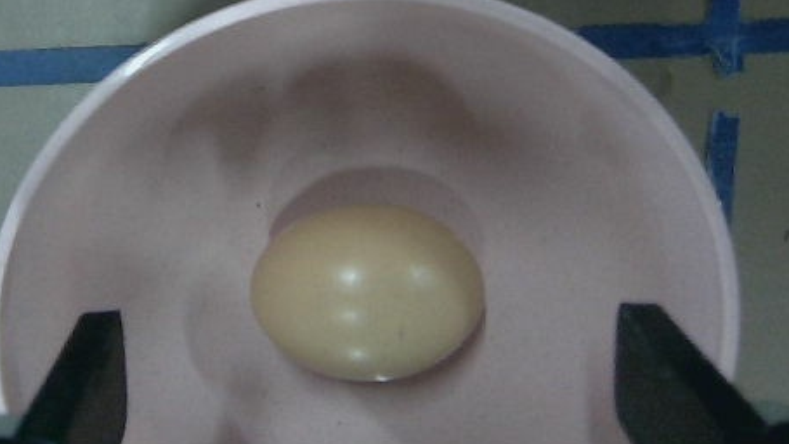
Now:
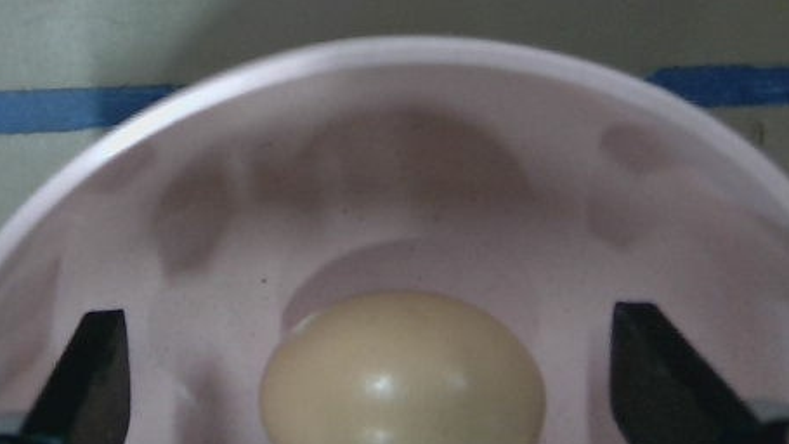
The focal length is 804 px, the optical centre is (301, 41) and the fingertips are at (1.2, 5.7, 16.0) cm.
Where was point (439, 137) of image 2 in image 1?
[401, 79]
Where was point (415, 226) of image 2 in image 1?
[382, 155]
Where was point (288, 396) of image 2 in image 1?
[274, 287]
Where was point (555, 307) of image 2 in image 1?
[498, 226]
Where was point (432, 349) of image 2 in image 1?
[392, 249]
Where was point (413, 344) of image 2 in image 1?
[377, 245]
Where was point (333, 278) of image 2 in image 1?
[314, 197]
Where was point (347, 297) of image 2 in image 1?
[324, 209]
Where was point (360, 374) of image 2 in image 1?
[334, 268]
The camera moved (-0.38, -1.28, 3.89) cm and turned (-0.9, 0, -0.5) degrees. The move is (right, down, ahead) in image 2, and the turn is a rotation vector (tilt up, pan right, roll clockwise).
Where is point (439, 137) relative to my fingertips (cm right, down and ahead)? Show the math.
Match in image 1: (401, 79)
Lens distortion: small
Corrected for the turn = (401, 79) rotated by (0.9, 0, 0.5) degrees = (401, 67)
Disparity in y = 67 − 137 = -70 px
Pixels from centre = 67 − 41 = 26 px
Depth = (focal length × move down − pixels from centre × move ahead) / disparity = (804 × (-1.28) − 26 × 3.89) / (-70) = (-1029.12 − 101.14) / (-70) = -1130.26 / (-70) = 16.1 cm
Right of the camera = (x − centre x) × depth / focal length = (439 − 301) × 16.1 / 804 = 2.8 cm
Down from the camera = (y − centre y) × depth / focal length = (137 − 41) × 16.1 / 804 = 1.9 cm
From the fingertips = (right, down, depth) − fingertips = (2.8, 1.9, 16.1) − (1.2, 5.7, 16.0) = (1.6, -3.8, 0.1) cm
Would closing now pinch that exact spot? no
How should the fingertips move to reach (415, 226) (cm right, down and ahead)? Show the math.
Match in image 1: (382, 155)
Lens distortion: small
Corrected for the turn = (382, 155) rotated by (0.9, 0, 0.5) degrees = (381, 143)
Disparity in y = 143 − 226 = -83 px
Pixels from centre = 143 − 41 = 102 px
Depth = (focal length × move down − pixels from centre × move ahead) / disparity = (804 × (-1.28) − 102 × 3.89) / (-83) = (-1029.12 − 396.78) / (-83) = -1425.9 / (-83) = 17.2 cm
Right of the camera = (x − centre x) × depth / focal length = (415 − 301) × 17.2 / 804 = 2.4 cm
Down from the camera = (y − centre y) × depth / focal length = (226 − 41) × 17.2 / 804 = 4.0 cm
From the fingertips = (right, down, depth) − fingertips = (2.4, 4.0, 17.2) − (1.2, 5.7, 16.0) = (1.2, -1.7, 1.2) cm
Would closing now pinch that exact spot? maybe
